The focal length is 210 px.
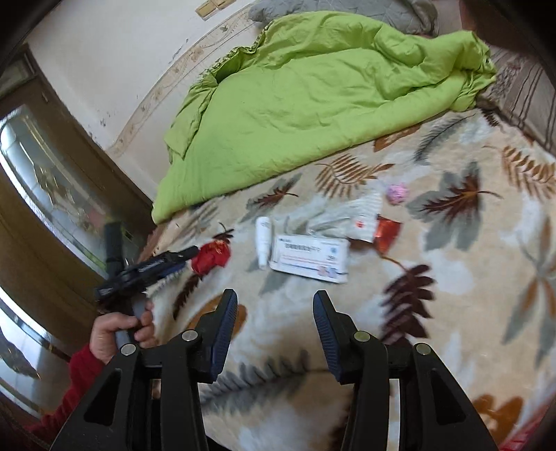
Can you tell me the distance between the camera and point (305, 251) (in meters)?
0.270

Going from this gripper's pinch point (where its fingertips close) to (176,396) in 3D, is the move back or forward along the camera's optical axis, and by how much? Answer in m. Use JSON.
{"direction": "back", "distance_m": 0.082}

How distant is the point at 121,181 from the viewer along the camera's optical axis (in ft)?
3.302

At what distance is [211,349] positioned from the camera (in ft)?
0.245

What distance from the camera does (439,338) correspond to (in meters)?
0.133

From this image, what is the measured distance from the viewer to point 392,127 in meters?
0.363

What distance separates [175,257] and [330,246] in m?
0.206

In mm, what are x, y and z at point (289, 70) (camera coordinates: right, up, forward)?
(45, 506, 489)

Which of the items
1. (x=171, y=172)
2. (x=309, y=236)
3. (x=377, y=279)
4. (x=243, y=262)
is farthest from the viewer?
(x=171, y=172)

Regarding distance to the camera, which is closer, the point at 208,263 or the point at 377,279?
the point at 377,279

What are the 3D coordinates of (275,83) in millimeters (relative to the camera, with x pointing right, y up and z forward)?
(4, 467, 512)

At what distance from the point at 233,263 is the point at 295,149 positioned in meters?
0.303

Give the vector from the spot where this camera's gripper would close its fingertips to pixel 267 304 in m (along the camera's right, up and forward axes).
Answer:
(-0.011, -0.053, 0.155)

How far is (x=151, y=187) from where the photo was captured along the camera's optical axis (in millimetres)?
1176

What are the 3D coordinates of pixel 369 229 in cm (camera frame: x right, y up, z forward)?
(10.5, 1.1, 21.9)

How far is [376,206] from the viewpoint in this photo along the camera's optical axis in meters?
0.229

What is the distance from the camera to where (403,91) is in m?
0.344

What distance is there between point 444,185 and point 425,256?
0.127 m

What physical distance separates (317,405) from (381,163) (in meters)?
0.382

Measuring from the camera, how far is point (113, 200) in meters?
0.953

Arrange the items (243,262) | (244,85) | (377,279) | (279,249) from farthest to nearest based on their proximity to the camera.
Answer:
(244,85) > (243,262) > (279,249) > (377,279)

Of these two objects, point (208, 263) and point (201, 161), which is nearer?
point (208, 263)

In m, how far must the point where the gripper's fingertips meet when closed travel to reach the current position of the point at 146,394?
0.093

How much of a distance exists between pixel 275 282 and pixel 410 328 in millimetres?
195

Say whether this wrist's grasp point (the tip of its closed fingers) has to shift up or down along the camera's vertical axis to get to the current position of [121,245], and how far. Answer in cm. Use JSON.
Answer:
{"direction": "up", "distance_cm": 2.9}

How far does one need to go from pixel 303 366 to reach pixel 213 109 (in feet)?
2.384

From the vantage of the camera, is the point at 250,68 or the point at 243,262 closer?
the point at 243,262
